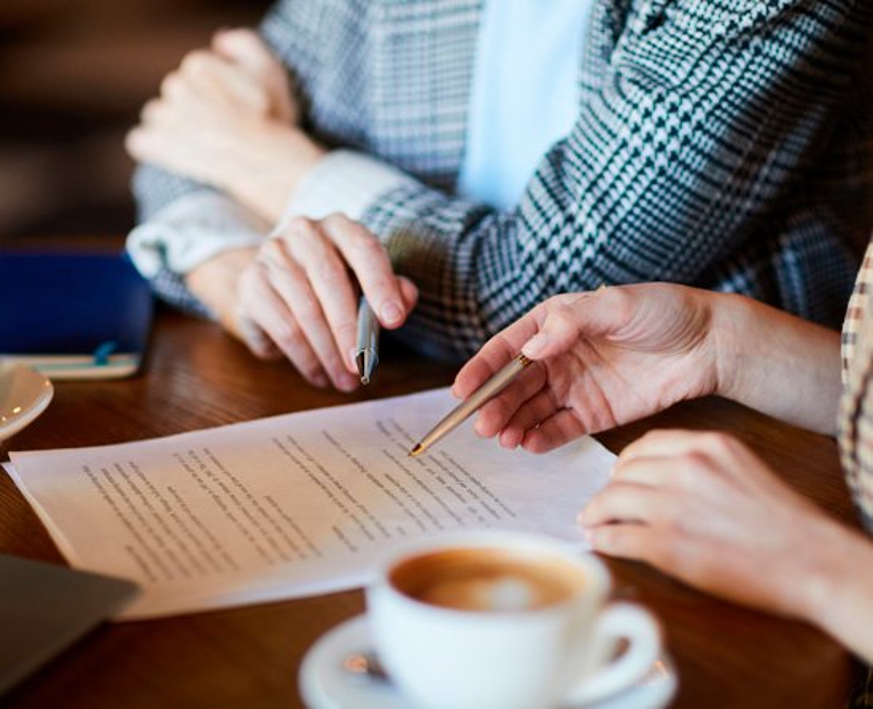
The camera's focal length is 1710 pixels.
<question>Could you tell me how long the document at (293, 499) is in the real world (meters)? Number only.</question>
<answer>0.280</answer>
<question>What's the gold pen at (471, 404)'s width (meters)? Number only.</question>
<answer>0.008</answer>
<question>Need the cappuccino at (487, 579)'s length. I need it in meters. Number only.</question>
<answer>0.075</answer>
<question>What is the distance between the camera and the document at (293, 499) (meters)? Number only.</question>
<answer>0.843</answer>
